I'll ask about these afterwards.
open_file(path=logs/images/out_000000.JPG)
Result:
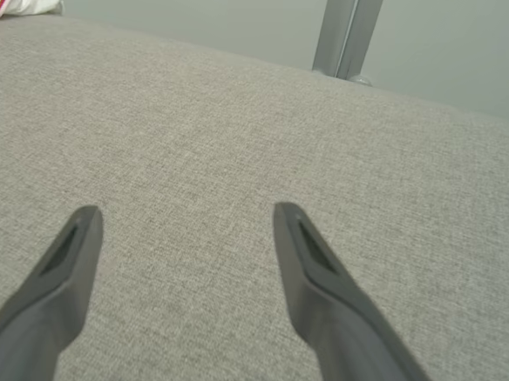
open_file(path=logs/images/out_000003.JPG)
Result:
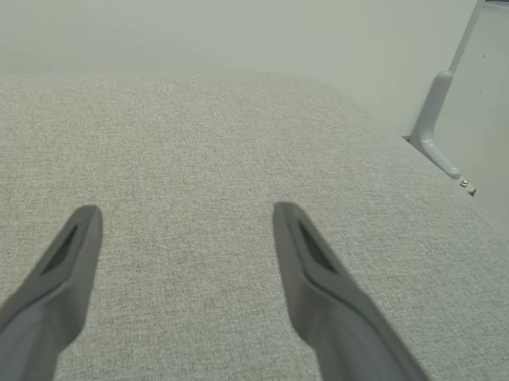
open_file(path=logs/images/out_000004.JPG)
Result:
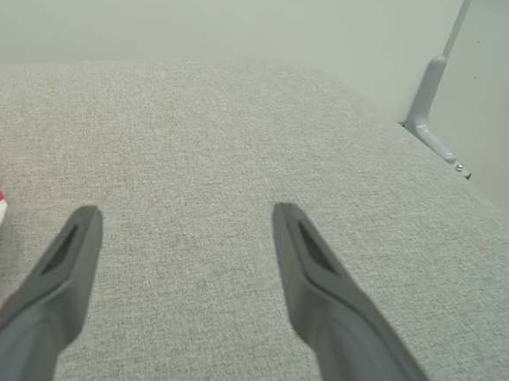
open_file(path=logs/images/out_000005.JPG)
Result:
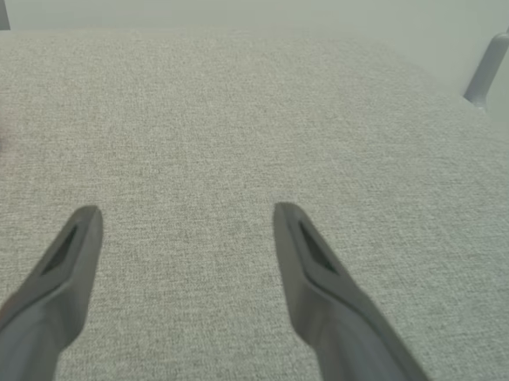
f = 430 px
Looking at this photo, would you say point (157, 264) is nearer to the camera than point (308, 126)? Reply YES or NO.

YES

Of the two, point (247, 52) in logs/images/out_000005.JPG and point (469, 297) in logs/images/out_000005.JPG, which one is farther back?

point (247, 52) in logs/images/out_000005.JPG

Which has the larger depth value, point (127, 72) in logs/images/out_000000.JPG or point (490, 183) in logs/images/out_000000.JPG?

point (127, 72) in logs/images/out_000000.JPG

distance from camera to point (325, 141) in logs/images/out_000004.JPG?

14.7 inches

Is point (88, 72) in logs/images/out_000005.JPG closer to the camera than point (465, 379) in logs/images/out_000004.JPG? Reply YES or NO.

NO

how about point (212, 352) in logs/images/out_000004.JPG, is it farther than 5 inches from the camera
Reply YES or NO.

YES

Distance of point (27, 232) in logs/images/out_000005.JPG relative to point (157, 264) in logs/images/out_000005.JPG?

2.6 inches

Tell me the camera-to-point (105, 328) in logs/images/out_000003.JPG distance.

8.0 inches

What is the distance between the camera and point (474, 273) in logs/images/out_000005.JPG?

9.4 inches

